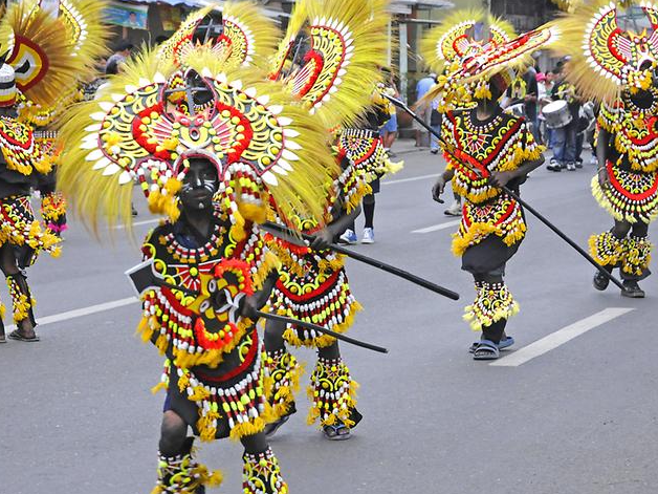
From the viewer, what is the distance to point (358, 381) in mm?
7480

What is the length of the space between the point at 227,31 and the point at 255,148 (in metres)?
2.43

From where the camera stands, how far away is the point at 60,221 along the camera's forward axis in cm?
1326

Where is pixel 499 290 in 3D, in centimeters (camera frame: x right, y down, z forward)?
(100, 25, 798)

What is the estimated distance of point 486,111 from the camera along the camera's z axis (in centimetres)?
785

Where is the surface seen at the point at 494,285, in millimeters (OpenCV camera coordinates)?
(972, 228, 7965)

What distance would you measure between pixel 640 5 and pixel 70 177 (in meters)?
6.78

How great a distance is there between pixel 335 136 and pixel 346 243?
667cm

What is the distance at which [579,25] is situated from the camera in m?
9.16

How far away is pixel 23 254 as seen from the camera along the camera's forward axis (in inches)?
344

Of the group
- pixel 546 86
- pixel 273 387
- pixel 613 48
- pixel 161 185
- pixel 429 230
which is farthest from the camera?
pixel 546 86

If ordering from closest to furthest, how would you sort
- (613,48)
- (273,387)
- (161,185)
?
(161,185)
(273,387)
(613,48)

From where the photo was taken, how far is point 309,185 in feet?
15.7

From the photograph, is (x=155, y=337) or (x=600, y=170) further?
(x=600, y=170)

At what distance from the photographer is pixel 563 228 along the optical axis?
47.6 feet

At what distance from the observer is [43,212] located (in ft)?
41.8

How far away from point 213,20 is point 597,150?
147 inches

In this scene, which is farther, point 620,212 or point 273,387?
point 620,212

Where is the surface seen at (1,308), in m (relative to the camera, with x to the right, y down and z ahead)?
(-2.12, 0.40, 8.70)

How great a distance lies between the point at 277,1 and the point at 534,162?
72.7 ft

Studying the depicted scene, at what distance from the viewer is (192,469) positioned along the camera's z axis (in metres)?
4.75

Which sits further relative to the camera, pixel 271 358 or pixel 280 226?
pixel 271 358

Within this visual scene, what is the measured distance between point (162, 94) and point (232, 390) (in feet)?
3.48
